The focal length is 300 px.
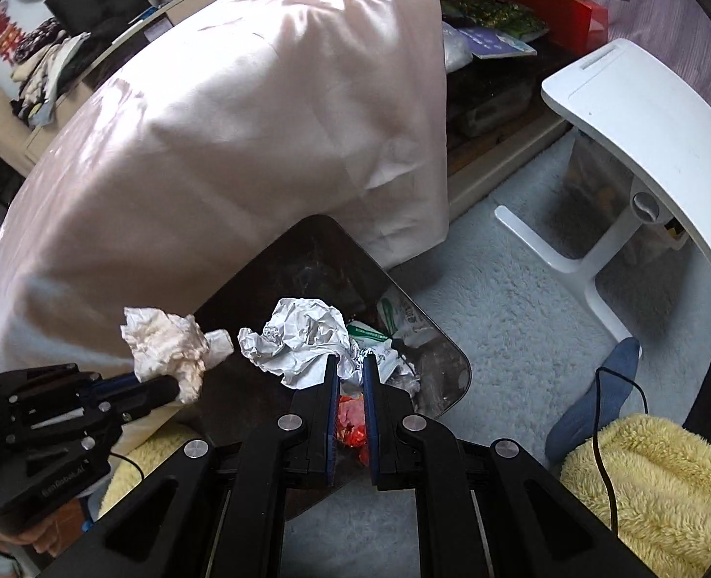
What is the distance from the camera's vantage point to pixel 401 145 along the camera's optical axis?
0.21 meters

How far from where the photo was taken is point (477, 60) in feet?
0.98

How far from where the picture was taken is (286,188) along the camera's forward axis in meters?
0.21

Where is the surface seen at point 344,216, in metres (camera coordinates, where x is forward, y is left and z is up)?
(0.262, 0.009, 0.064)

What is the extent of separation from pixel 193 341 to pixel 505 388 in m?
0.40

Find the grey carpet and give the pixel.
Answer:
(504,312)

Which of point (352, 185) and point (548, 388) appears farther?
point (548, 388)

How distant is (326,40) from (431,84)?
0.285ft

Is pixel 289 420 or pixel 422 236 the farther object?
pixel 422 236

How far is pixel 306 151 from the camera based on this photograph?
0.19m

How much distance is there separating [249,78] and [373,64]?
0.08m

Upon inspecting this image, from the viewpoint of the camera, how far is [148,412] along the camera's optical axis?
12.0 cm

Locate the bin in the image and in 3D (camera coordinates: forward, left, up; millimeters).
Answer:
(275, 273), at (285, 77, 15)

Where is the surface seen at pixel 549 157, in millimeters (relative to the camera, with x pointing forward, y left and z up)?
(488, -405, 272)

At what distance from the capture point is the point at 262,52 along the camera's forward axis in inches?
4.82

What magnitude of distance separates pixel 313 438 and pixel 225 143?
161 mm

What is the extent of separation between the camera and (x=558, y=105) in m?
0.22

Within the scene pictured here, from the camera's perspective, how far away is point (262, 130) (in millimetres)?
157

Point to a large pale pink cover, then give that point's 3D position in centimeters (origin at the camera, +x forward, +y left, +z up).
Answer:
[249, 140], at (15.8, 6.3, 8.9)

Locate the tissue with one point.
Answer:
(169, 344)

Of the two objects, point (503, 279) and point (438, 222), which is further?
point (503, 279)

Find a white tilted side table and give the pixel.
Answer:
[642,131]

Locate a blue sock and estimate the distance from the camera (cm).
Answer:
(578, 424), 28.9 cm
